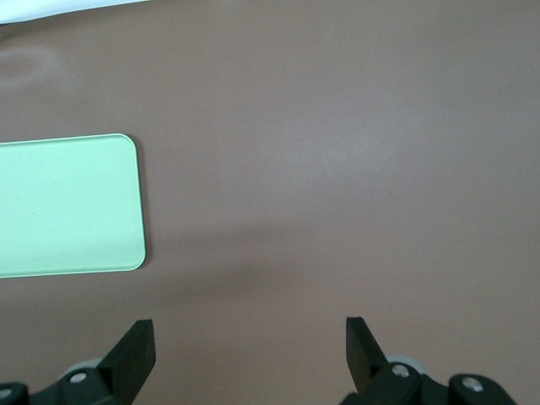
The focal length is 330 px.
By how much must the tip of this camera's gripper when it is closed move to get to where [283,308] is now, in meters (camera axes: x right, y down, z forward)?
(0.032, 0.143, 0.470)

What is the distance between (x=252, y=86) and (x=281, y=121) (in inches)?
3.37

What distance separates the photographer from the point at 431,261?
0.614m

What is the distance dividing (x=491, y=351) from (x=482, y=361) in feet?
0.086

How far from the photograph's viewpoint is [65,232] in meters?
0.642

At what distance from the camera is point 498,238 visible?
0.605 meters

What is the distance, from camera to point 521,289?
60.8cm

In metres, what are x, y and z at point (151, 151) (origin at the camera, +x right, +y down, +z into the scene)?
(-0.233, -0.101, 0.629)

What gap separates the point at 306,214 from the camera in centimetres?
62.1

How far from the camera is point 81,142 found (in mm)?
631

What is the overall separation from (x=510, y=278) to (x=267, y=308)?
0.464 meters

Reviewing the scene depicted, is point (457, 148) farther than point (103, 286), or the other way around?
point (103, 286)

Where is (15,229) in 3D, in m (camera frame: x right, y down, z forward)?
(-0.513, 0.052, 0.646)

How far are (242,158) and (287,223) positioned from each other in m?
0.150

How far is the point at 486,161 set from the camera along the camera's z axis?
59.8 centimetres

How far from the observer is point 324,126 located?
610 mm

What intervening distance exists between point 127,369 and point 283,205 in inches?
20.09

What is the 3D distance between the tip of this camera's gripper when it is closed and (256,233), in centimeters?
46.4

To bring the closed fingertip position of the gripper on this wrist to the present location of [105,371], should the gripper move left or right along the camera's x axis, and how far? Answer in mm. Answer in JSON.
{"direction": "left", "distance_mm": 47}

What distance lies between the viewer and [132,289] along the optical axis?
2.123 feet

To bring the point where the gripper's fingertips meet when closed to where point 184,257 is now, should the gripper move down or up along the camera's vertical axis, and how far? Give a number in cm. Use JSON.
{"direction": "down", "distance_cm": 4.6}

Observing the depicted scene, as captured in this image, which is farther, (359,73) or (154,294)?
(154,294)

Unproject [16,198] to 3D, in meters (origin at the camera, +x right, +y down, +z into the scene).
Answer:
(-0.508, -0.010, 0.642)

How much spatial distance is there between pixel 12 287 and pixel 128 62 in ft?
1.674

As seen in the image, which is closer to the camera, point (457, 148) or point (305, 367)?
point (457, 148)
